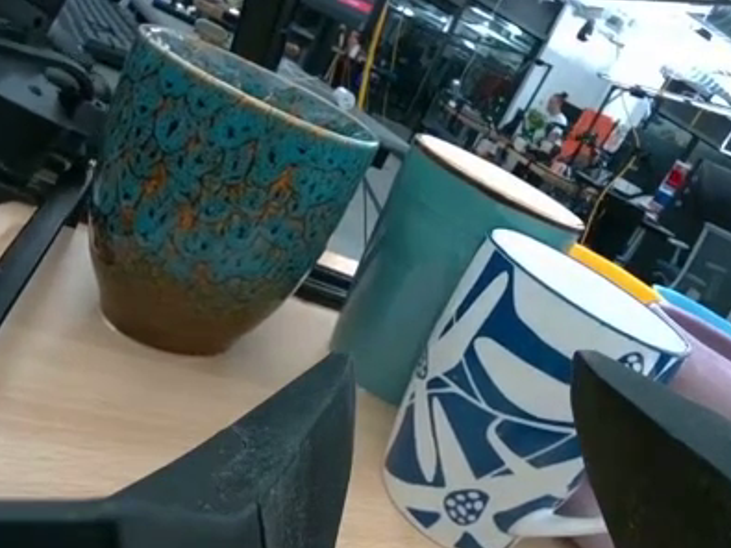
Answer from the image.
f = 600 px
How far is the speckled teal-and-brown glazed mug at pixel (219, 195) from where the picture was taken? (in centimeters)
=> around 20.8 centimeters
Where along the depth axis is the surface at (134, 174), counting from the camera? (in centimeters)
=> around 21.3 centimeters
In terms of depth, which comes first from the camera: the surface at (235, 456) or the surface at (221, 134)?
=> the surface at (235, 456)
